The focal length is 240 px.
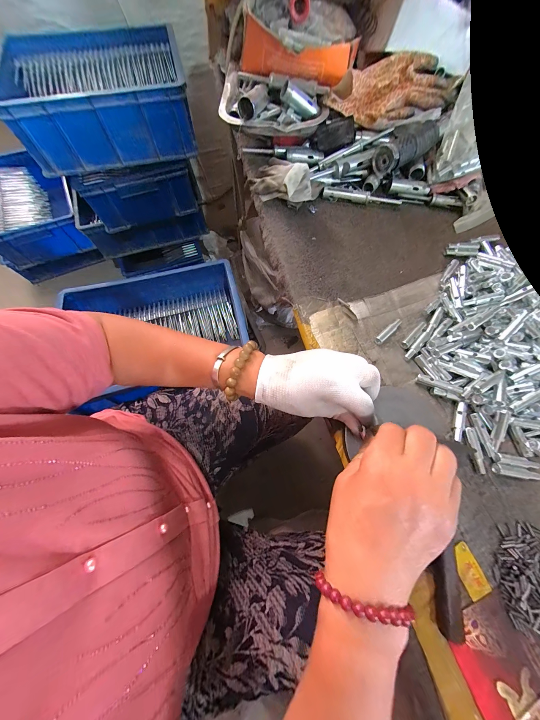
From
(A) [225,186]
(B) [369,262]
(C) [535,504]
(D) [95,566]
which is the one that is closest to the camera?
(D) [95,566]

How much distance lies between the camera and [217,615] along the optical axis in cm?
32.8

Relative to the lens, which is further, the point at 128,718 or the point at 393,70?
the point at 393,70

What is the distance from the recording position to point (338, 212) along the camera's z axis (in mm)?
423

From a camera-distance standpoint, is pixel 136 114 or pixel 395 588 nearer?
pixel 395 588

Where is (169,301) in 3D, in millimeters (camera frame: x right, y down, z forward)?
(-269, -155, 653)

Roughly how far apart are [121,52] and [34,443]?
100.0 cm

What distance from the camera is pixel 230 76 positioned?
454 mm

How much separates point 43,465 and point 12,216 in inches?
44.29

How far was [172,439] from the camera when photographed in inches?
15.95

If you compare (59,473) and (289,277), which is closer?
(59,473)

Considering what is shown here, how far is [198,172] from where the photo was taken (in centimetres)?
106.8

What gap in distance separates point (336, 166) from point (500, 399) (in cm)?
42.0

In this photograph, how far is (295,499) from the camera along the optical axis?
0.754 metres

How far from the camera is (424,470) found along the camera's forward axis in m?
0.187

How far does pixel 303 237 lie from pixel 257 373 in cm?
25.2

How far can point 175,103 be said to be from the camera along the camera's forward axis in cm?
57.5

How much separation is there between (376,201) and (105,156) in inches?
26.50

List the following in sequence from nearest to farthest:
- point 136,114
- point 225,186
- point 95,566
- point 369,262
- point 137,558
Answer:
1. point 95,566
2. point 137,558
3. point 369,262
4. point 136,114
5. point 225,186

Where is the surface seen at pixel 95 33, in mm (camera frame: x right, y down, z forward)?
(-432, -809, 605)

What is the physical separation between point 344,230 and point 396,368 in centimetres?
25.1

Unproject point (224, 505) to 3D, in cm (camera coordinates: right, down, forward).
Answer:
(-14.5, 46.4, 78.0)

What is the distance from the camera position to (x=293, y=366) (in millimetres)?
269
